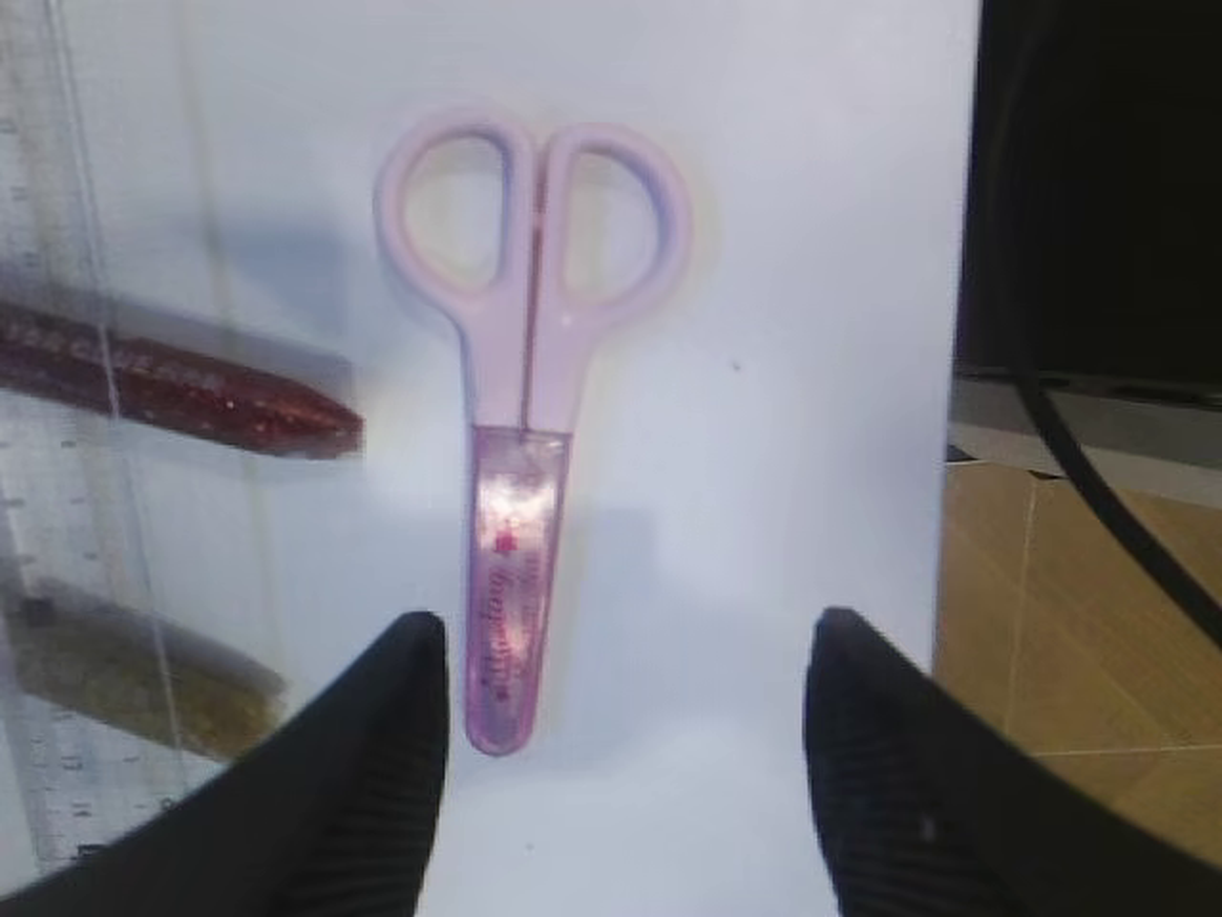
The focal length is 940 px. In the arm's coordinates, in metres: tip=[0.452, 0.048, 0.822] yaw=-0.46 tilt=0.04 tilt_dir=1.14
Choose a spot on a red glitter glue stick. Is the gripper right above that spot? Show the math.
Red glitter glue stick: pixel (184, 375)
Going straight down, the gripper lands at: (625, 489)
Offset right in the image ≈ -0.074 m
Offset up in the image ≈ 0.026 m
Image right, in the arm's axes = (cos(yaw), sin(yaw)) = (cos(-0.46), sin(-0.46)) = (0.896, -0.444)
Image up, in the arm's axes = (-sin(yaw), cos(yaw)) = (0.444, 0.896)
Move = offset right · image right + offset up · image up = -0.074 · (0.896, -0.444) + 0.026 · (0.444, 0.896) = (-0.055, 0.056) m
Target = tip + move = (0.452, 0.048) + (-0.055, 0.056) = (0.397, 0.104) m
Length of the move = √((-0.055)² + 0.056²) = 0.078 m
Lined up (within 0.02 m)? 0.078 ≥ 0.02, so no
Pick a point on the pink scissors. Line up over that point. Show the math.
Pink scissors: pixel (522, 499)
Going straight down, the gripper lands at: (625, 489)
Offset right in the image ≈ -0.019 m
Offset up in the image ≈ 0.001 m
Image right, in the arm's axes = (cos(yaw), sin(yaw)) = (cos(-0.46), sin(-0.46)) = (0.896, -0.444)
Image up, in the arm's axes = (-sin(yaw), cos(yaw)) = (0.444, 0.896)
Move = offset right · image right + offset up · image up = -0.019 · (0.896, -0.444) + 0.001 · (0.444, 0.896) = (-0.017, 0.009) m
Target = tip + move = (0.452, 0.048) + (-0.017, 0.009) = (0.435, 0.057) m
Length of the move = √((-0.017)² + 0.009²) = 0.019 m
Lined up already (within 0.02 m)? 0.019 < 0.02, so yes
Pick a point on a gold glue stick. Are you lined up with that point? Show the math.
Gold glue stick: pixel (134, 669)
Going straight down, the gripper lands at: (625, 489)
Offset right in the image ≈ -0.091 m
Offset up in the image ≈ -0.031 m
Image right, in the arm's axes = (cos(yaw), sin(yaw)) = (cos(-0.46), sin(-0.46)) = (0.896, -0.444)
Image up, in the arm's axes = (-sin(yaw), cos(yaw)) = (0.444, 0.896)
Move = offset right · image right + offset up · image up = -0.091 · (0.896, -0.444) + (-0.031) · (0.444, 0.896) = (-0.095, 0.013) m
Target = tip + move = (0.452, 0.048) + (-0.095, 0.013) = (0.357, 0.061) m
Length of the move = √((-0.095)² + 0.013²) = 0.096 m
Lined up (within 0.02 m)? 0.096 ≥ 0.02, so no
